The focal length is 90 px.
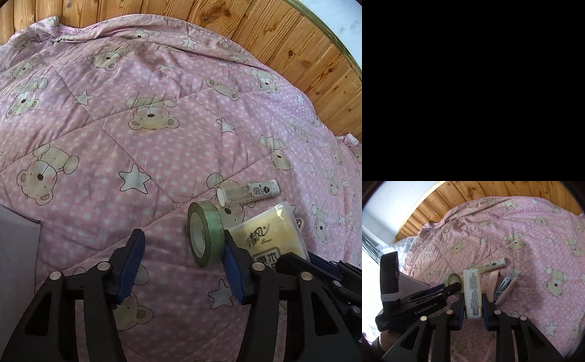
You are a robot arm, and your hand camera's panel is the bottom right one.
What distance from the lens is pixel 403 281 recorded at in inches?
7.16

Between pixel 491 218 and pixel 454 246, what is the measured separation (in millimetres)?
160

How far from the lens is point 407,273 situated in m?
0.403

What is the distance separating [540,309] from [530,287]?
4.5 cm

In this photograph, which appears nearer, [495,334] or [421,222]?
[495,334]

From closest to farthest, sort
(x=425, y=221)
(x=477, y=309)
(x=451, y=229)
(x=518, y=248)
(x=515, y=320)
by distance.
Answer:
(x=515, y=320) → (x=477, y=309) → (x=518, y=248) → (x=451, y=229) → (x=425, y=221)

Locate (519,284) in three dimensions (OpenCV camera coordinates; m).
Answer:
(0.086, 0.021, 0.140)

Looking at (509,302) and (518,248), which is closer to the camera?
(509,302)

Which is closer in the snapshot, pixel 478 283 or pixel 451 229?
pixel 478 283

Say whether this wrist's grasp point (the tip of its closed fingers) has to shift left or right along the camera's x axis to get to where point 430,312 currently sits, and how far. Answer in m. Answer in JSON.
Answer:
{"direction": "left", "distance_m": 0.056}

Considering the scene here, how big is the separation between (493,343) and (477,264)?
0.570 feet

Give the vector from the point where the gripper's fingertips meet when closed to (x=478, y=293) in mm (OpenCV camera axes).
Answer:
(6, -12, -29)

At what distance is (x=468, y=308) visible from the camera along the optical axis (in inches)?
3.71

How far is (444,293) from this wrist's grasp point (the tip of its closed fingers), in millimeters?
49

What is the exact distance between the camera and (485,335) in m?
0.129

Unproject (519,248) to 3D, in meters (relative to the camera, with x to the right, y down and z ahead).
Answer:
(0.105, -0.056, 0.166)

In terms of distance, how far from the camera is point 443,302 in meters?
0.110

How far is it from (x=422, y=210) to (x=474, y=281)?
0.536 meters

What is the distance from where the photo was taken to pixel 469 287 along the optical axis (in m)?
0.104

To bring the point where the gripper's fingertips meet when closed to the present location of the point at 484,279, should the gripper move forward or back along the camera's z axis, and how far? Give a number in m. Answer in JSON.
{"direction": "forward", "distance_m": 0.052}

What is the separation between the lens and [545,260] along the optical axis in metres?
0.126

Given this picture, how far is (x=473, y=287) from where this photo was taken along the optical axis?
0.340 ft

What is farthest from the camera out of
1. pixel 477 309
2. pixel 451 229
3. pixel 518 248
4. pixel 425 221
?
pixel 425 221

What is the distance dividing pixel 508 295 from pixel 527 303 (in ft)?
0.123

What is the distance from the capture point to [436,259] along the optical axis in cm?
30.5

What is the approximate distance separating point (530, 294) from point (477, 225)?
0.254m

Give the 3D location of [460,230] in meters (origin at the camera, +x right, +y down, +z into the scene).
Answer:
(-0.042, -0.156, 0.289)
